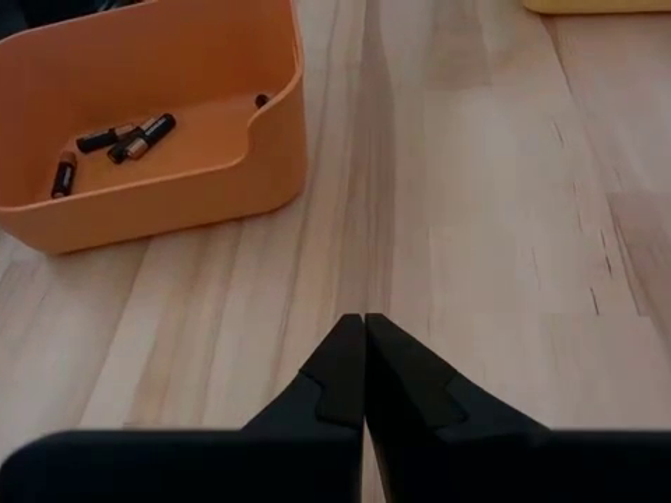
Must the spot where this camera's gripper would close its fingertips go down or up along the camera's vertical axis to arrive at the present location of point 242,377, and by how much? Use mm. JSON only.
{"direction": "down", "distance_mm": 38}

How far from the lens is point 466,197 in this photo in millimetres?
254

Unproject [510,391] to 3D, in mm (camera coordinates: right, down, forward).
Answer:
(72, 58, 188)

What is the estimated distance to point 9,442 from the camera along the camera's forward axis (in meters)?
0.202

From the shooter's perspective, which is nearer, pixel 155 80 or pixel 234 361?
pixel 234 361

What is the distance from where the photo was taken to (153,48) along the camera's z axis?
1.012ft

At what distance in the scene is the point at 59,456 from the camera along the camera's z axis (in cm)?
3.4

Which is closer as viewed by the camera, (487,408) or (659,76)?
(487,408)

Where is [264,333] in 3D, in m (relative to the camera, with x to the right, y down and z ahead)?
(-0.035, 0.040, 0.220)

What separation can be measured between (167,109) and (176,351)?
0.663ft

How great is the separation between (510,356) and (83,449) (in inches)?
7.53

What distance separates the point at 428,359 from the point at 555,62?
0.311m

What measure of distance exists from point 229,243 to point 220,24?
0.163 metres

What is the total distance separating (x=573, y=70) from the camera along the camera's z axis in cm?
30.9

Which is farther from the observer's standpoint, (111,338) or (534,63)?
(534,63)

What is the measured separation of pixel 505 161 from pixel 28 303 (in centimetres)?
28.7

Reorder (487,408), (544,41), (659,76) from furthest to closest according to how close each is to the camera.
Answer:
(544,41) → (659,76) → (487,408)

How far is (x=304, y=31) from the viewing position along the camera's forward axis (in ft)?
1.287

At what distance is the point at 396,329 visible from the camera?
0.097 m

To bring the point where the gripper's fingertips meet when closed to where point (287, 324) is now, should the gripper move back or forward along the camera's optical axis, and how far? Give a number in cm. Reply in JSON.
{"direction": "forward", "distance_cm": 11.1}

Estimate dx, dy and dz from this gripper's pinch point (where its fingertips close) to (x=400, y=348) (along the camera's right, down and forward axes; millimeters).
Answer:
(6, -2, -24)

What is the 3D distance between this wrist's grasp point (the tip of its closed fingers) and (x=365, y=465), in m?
0.095

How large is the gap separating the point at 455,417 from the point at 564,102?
289 millimetres

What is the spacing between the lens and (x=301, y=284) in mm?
234

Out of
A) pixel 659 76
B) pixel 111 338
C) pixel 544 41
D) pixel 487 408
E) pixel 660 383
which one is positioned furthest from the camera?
pixel 544 41

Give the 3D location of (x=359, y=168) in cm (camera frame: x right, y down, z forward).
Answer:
(1.5, -5.1, 28.0)

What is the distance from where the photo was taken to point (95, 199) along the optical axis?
0.228 m
